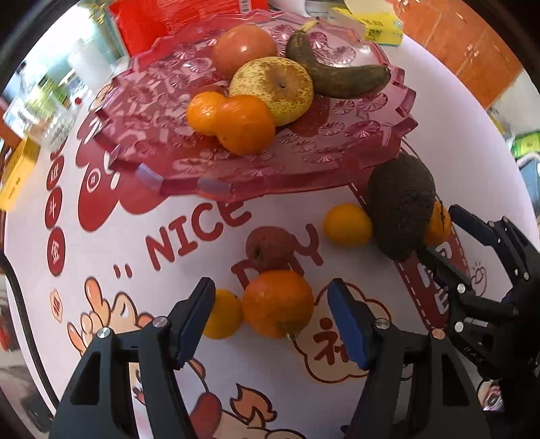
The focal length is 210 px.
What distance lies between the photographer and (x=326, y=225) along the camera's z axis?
142 mm

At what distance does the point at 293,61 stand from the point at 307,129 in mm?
64

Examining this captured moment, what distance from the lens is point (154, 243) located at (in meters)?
0.156

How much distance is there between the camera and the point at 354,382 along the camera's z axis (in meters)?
0.128

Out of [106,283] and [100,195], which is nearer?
[106,283]

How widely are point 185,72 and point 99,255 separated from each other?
0.221 m

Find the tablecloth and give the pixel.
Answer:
[439, 111]

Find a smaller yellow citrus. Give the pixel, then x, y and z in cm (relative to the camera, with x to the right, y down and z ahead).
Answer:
[222,317], at (-2.9, 5.7, 12.2)

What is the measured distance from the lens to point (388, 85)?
0.124 meters

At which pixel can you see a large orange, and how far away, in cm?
(276,303), 11.1 cm

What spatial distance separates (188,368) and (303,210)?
0.161 m

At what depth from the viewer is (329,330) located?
0.461 feet

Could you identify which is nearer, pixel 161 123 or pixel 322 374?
pixel 322 374

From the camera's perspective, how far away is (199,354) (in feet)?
0.446

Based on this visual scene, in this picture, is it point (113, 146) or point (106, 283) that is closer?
point (113, 146)

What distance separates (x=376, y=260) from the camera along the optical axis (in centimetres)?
15.2

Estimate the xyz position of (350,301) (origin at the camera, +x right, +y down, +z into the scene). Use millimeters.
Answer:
(40, 35, 92)

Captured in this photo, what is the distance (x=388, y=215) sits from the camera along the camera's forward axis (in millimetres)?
120

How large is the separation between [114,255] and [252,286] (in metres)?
0.137

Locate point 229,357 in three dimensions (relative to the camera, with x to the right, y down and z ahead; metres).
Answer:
(-0.030, 0.099, 0.136)
